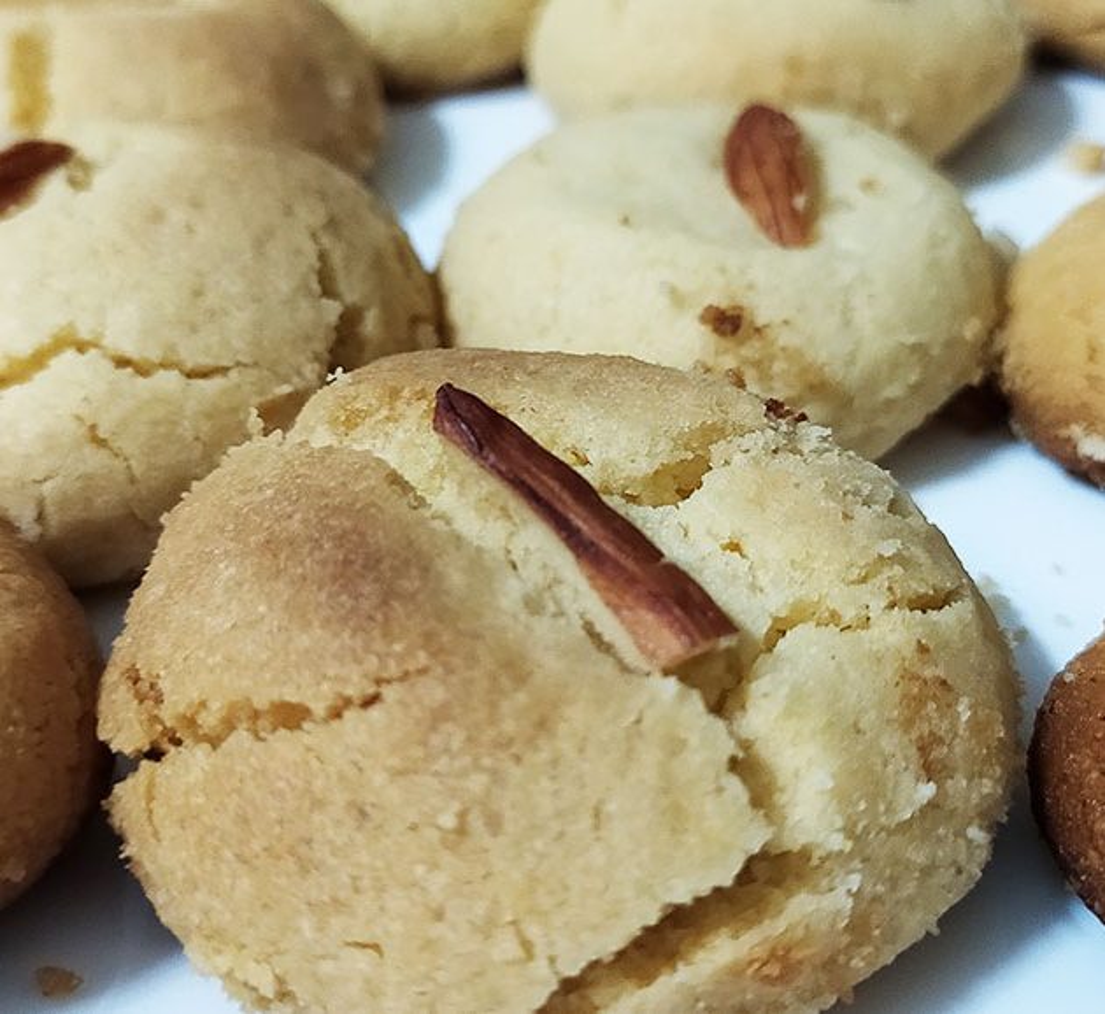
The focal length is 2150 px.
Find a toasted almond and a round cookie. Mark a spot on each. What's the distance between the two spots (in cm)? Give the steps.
Toasted almond: pixel (591, 535), depth ~ 12.8 cm
Round cookie: pixel (720, 276), depth ~ 16.1 cm
Difference across the image ~ 2.2 cm
Depth difference = 16.1 - 12.8 = 3.3 cm
Total distance = sqrt(difference across the image**2 + depth difference**2) = sqrt(2.2**2 + 3.3**2) = 4.0 cm
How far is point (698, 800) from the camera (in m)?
0.121
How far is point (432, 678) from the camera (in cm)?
12.2
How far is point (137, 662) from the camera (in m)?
0.132
